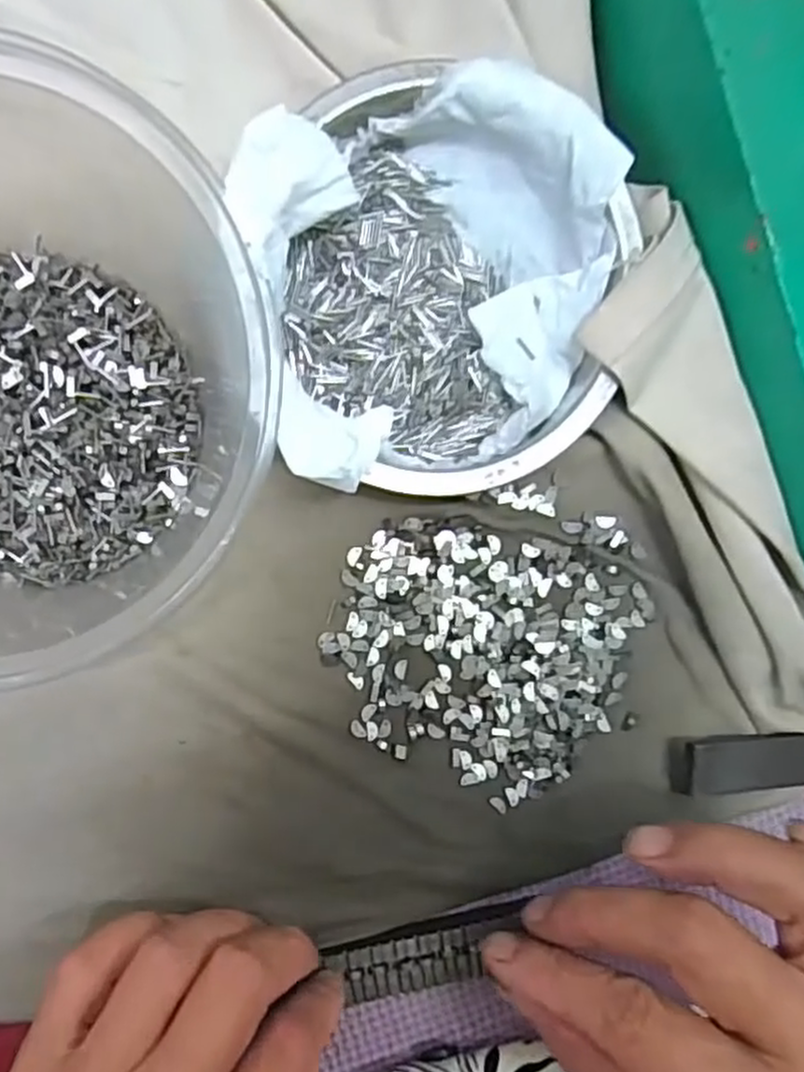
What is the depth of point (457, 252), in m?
0.21
